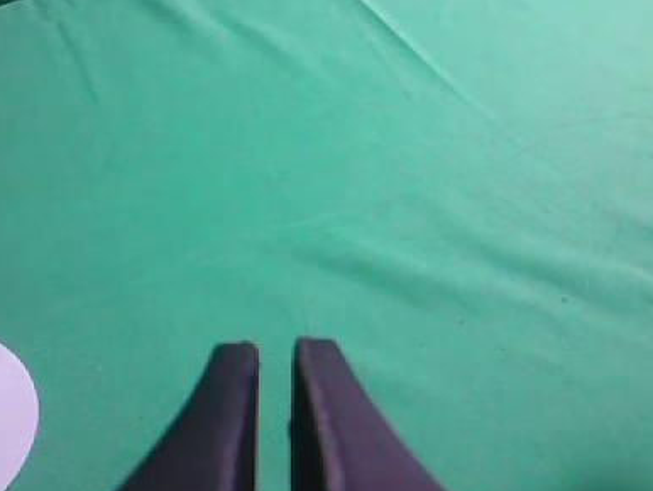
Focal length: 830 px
**Question:** Point column 286, row 134 — depth? (Unit: inches)
**Answer:** 21.1 in.

**Question:** Point column 636, row 342 — depth? (Unit: inches)
**Answer:** 16.1 in.

**Question:** Point column 308, row 217 — depth? (Unit: inches)
**Answer:** 18.9 in.

**Question:** Point column 455, row 300 — depth? (Unit: inches)
**Answer:** 17.0 in.

**Question:** Point column 356, row 234 — depth? (Unit: inches)
**Answer:** 18.4 in.

